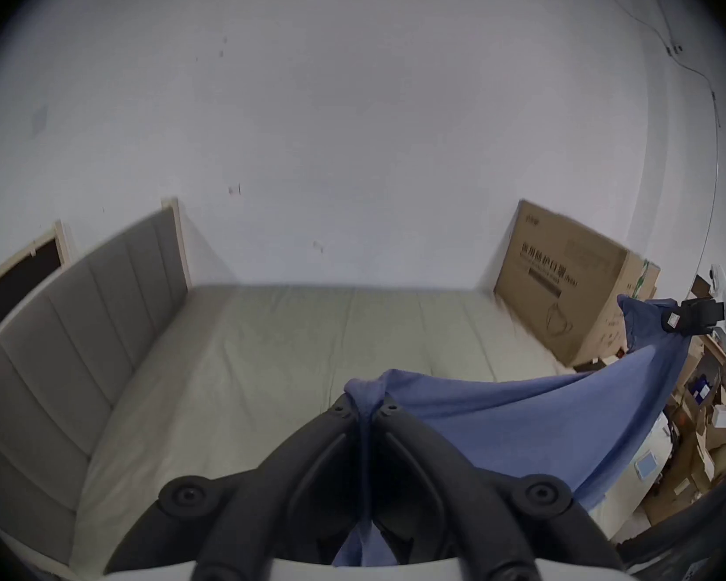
Measured from the camera, the bed at (306, 347) is 72 cm away.
Of point (437, 338) and point (500, 277), the more distant from the viewpoint is point (500, 277).
Measured from the camera, point (526, 280) sits behind point (220, 160) by 25 cm.
Looking through the camera, point (452, 195) is about 96 cm away.
The distance from point (526, 280) to the bed at (306, 347) is 99 cm.
The distance between the lens and point (238, 256) is 95 cm.
